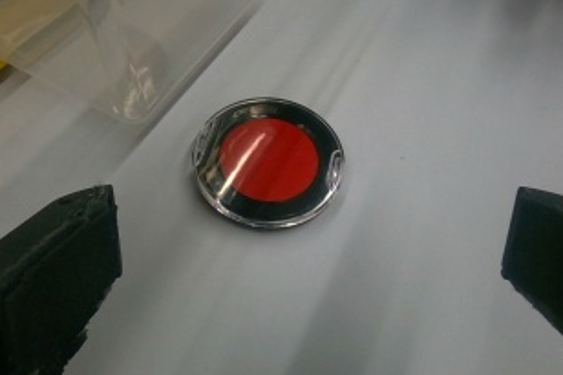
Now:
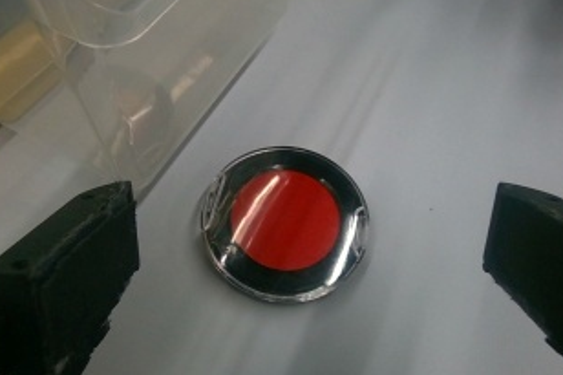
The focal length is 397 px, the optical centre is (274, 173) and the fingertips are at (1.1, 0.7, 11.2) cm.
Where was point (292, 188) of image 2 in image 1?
[275, 134]
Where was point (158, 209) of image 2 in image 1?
[155, 147]
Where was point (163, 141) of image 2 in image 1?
[161, 89]
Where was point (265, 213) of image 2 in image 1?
[251, 154]
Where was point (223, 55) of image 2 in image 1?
[216, 19]
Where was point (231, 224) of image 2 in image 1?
[220, 162]
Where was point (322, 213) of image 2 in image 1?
[302, 154]
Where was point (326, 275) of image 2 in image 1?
[304, 205]
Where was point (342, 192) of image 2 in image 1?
[321, 138]
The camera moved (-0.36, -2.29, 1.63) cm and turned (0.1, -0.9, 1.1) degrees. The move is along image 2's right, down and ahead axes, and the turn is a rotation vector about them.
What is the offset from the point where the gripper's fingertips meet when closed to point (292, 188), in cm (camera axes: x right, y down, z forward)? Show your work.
In image 1: (275, 134)
Lens distortion: small
Corrected for the turn = (275, 134) rotated by (-0.1, 0.9, -1.1) degrees = (280, 135)
Shift in y = 135 − 188 = -53 px
Pixels from centre = 135 − 173 = -38 px
Depth = (focal length × move down − pixels from centre × move ahead) / shift = (397 × (-2.29) − (-38) × 1.63) / (-53) = (-909.13 − (-61.94)) / (-53) = -847.19 / (-53) = 16.0 cm
Right of the camera = (x − centre x) × depth / focal length = (292 − 274) × 16.0 / 397 = 0.7 cm
Down from the camera = (y − centre y) × depth / focal length = (188 − 173) × 16.0 / 397 = 0.6 cm
Offset = (right, down, depth) − fingertips = (0.7, 0.6, 16.0) − (1.1, 0.7, 11.2) = (-0.4, -0.1, 4.8) cm
Would closing now pinch that exact spot? no
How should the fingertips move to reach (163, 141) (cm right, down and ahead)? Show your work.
In image 1: (161, 89)
Lens distortion: small
Corrected for the turn = (161, 89) rotated by (-0.1, 0.9, -1.1) degrees = (166, 92)
Shift in y = 92 − 141 = -49 px
Pixels from centre = 92 − 173 = -81 px
Depth = (focal length × move down − pixels from centre × move ahead) / shift = (397 × (-2.29) − (-81) × 1.63) / (-49) = (-909.13 − (-132.03)) / (-49) = -777.1 / (-49) = 15.9 cm
Right of the camera = (x − centre x) × depth / focal length = (163 − 274) × 15.9 / 397 = -4.4 cm
Down from the camera = (y − centre y) × depth / focal length = (141 − 173) × 15.9 / 397 = -1.3 cm
Offset = (right, down, depth) − fingertips = (-4.4, -1.3, 15.9) − (1.1, 0.7, 11.2) = (-5.5, -2.0, 4.7) cm
Would closing now pinch that exact spot? no
